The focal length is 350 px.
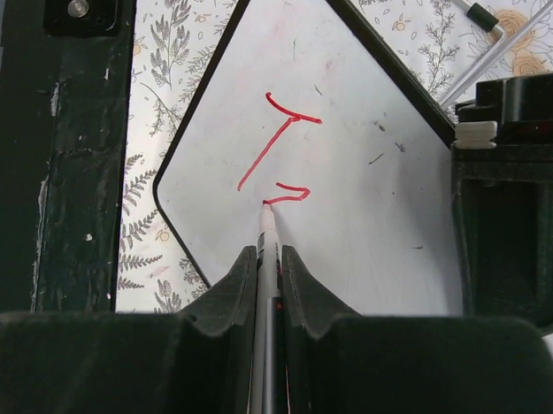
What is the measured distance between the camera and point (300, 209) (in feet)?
0.576

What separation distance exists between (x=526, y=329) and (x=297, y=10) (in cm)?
14.6

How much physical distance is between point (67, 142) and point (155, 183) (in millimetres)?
97

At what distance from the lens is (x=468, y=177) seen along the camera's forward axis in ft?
0.327

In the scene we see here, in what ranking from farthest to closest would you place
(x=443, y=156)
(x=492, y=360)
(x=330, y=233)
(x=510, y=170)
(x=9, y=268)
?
1. (x=9, y=268)
2. (x=330, y=233)
3. (x=443, y=156)
4. (x=510, y=170)
5. (x=492, y=360)

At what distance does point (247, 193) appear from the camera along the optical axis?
0.199m

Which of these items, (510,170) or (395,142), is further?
(395,142)

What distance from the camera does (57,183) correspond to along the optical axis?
0.297m

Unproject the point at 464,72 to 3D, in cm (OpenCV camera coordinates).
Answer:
(16.1, -11.5, 29.8)

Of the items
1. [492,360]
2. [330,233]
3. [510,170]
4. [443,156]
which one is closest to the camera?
[492,360]

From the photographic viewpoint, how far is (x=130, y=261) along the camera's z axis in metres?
0.282

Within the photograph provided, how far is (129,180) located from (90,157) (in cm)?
4.4

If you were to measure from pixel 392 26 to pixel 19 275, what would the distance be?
0.384m

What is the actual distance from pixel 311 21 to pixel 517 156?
0.312 ft

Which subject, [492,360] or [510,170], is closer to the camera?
[492,360]

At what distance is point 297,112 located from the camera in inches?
6.31

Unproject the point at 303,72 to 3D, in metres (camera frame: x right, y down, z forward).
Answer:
(0.012, -0.058, 0.152)

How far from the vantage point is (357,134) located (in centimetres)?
14.4

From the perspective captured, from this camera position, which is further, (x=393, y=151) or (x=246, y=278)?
(x=393, y=151)

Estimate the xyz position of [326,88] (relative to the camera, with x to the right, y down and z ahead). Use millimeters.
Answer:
(21, -50, 147)

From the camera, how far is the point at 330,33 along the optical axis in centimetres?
13.8

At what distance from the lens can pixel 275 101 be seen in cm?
16.7
